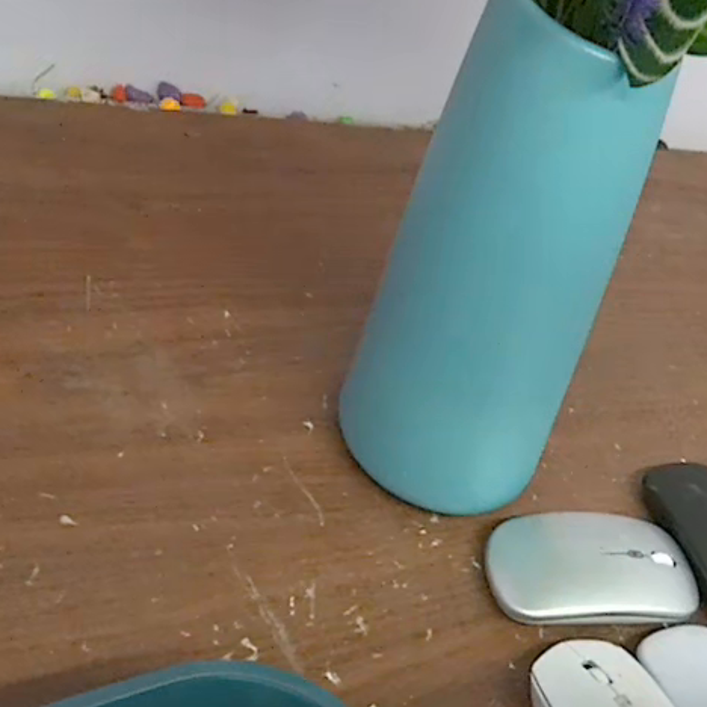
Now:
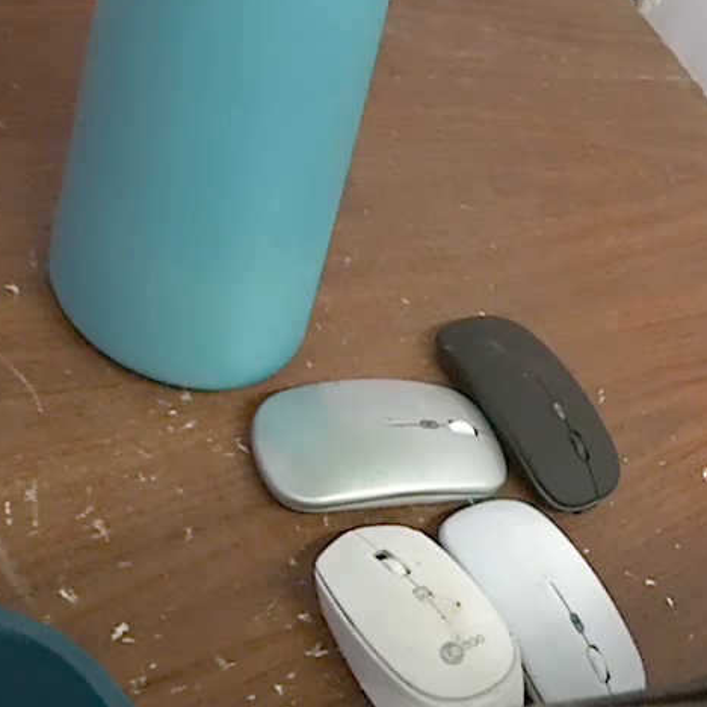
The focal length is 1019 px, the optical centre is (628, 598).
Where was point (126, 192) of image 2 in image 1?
[411, 352]
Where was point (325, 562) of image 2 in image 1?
[540, 668]
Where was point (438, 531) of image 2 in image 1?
[637, 648]
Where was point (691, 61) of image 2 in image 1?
out of view
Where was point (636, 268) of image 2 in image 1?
out of view
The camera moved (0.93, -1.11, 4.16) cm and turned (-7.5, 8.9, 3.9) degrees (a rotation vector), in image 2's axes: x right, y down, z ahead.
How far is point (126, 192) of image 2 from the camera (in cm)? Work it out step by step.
In image 1: (411, 352)
Lens distortion: small, but non-square pixels can throw off triangulation
Estimated depth ≈ 34.5 cm
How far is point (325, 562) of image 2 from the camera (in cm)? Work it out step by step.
In image 1: (540, 668)
Lens distortion: small
Without the rotation = (540, 668) rotated by (7.5, -8.9, -3.9) degrees = (378, 546)
Parallax in x = 378 - 325 = 53 px
Pixels from centre = 378 - 628 = -250 px
Depth = (focal length · move right - pixels from centre · move ahead) / parallax = (1019 · 0.93 - (-250) · 4.16) / 53 = (947.67 - (-1040)) / 53 = 1987.67 / 53 = 37.5 cm
